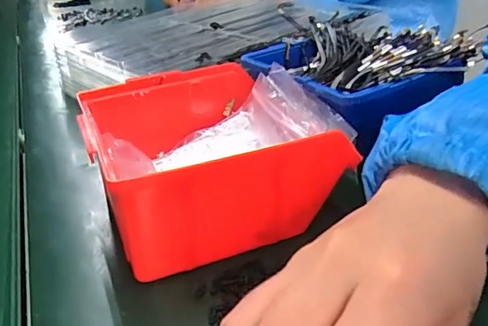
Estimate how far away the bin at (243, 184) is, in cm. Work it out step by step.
Opposite edges: (115, 226), (356, 147)
Real size ≈ 15.5 cm
Apparent size = √((356 - 115)² + (226 - 147)²) = 254 px
Focal length ≈ 460 px
Depth = focal length × real size / apparent size = 460 × 15.5 / 254 = 28.1 cm
